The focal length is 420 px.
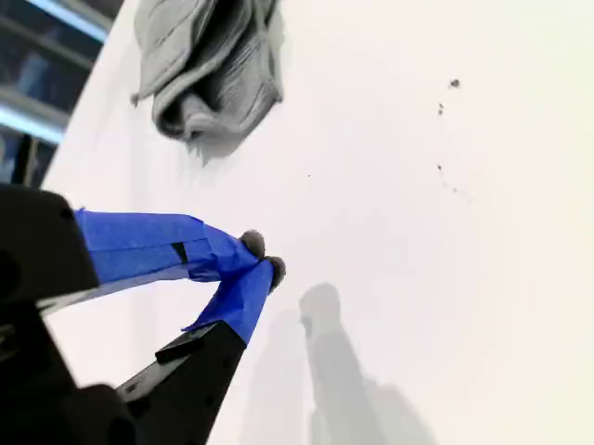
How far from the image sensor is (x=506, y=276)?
0.362 ft

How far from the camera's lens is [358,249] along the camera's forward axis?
14.5cm

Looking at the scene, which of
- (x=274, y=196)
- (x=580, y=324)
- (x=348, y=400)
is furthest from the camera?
(x=274, y=196)

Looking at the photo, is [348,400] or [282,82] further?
[282,82]

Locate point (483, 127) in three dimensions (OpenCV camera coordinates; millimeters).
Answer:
(55, -28, 127)

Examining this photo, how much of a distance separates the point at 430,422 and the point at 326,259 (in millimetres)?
63

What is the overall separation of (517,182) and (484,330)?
0.135 feet

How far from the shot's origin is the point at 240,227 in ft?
0.647

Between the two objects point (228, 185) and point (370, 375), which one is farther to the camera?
point (228, 185)

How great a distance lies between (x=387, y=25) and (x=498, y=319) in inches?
4.69

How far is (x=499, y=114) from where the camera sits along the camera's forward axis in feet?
0.407

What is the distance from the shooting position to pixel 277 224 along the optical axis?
17.9 cm

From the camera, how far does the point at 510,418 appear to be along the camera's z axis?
102 mm

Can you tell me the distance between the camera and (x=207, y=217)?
0.224 metres

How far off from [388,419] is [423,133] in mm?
90

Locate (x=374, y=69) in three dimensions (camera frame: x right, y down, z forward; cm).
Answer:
(2.9, -6.0, 16.5)

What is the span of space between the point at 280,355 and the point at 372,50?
0.410 feet

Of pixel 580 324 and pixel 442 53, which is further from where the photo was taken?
pixel 442 53

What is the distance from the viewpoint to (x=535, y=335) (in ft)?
0.334

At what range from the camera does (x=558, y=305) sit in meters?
0.101

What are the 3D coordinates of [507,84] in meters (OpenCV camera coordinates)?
(0.061, -0.041, 0.125)

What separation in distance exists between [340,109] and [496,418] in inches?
4.76

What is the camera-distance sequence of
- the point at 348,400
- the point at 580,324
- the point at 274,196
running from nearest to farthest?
the point at 580,324 → the point at 348,400 → the point at 274,196
